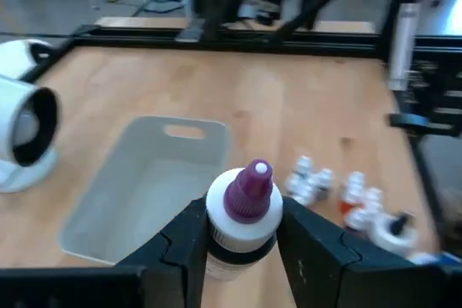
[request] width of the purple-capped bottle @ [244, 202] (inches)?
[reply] Close to 0.9in.
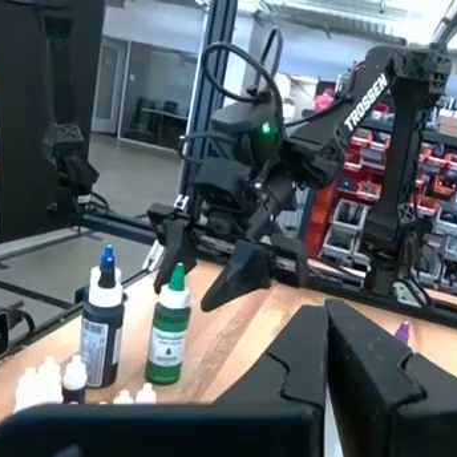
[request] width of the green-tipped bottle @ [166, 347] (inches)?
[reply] Close to 1.2in.
